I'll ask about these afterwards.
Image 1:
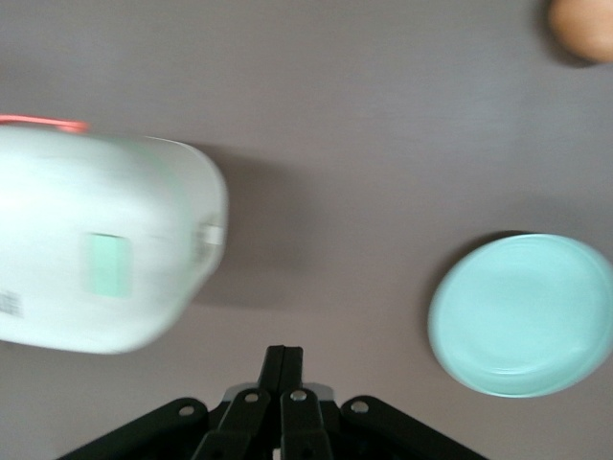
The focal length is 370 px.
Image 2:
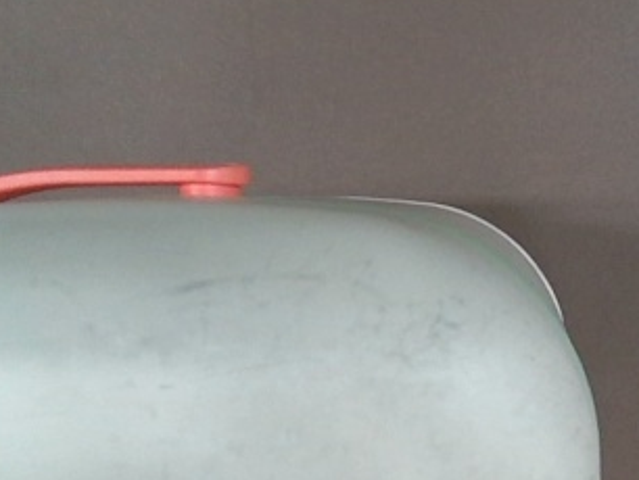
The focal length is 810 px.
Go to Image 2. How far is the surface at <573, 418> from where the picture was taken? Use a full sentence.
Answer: The photo places the surface at <573, 418> at a depth of 14.3 cm.
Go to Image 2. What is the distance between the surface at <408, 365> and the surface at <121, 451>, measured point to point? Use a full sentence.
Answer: The actual distance between the surface at <408, 365> and the surface at <121, 451> is close to 5.5 cm.
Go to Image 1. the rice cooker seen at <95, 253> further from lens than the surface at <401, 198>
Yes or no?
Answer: No.
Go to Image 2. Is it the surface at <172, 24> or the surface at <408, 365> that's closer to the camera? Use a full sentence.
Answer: Between the surface at <408, 365> and the surface at <172, 24>, the nearer to the camera turns out to be the surface at <408, 365>.
